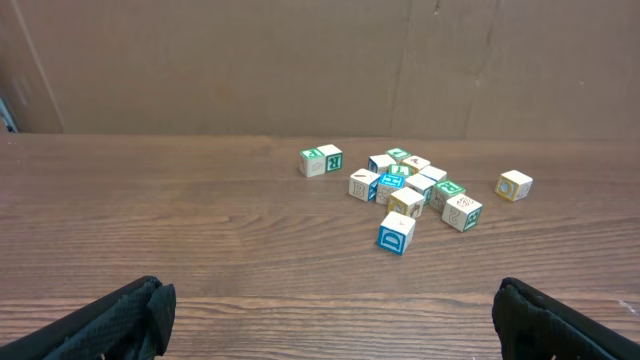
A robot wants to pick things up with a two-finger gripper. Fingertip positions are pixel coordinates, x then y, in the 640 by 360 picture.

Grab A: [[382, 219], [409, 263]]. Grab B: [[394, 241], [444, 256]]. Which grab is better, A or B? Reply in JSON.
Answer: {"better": "A", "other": "finger_hits_object"}

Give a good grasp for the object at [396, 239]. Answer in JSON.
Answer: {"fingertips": [[373, 230], [419, 247]]}

